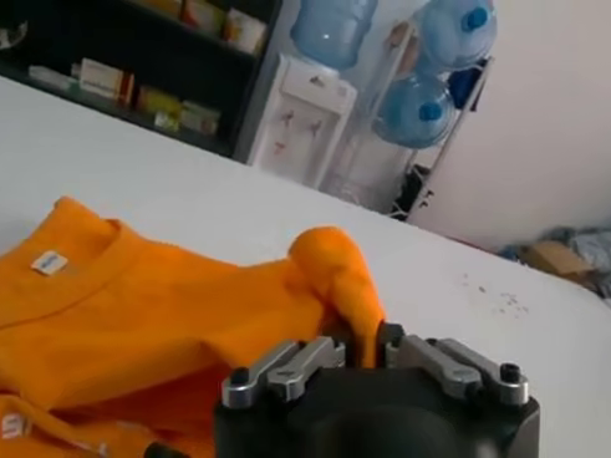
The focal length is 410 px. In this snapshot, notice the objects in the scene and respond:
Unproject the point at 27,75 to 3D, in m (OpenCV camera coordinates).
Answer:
(-0.948, -0.526, 1.489)

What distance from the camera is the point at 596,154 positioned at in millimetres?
1974

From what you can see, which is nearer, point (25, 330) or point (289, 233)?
point (25, 330)

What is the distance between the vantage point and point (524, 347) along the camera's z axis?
450mm

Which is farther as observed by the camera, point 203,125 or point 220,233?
point 203,125

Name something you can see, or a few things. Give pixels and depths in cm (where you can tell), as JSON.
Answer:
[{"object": "orange cloth", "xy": [345, 280]}, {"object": "white collar label", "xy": [49, 261], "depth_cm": 27.5}]

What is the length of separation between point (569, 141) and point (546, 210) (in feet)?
1.243

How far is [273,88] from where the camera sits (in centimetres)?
141.3

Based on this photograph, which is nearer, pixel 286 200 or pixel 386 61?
pixel 286 200

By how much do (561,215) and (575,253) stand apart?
21.4cm

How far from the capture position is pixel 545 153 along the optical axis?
1.958 m

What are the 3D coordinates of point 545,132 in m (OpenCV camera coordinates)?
(1.171, -0.470, 1.908)

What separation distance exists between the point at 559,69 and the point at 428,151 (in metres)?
0.688

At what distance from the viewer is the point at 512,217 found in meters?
2.112

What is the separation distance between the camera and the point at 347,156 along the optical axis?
1907mm

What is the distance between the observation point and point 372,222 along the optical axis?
1.990 feet

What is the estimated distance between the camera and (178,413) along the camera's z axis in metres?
0.222

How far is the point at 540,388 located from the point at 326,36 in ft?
4.398
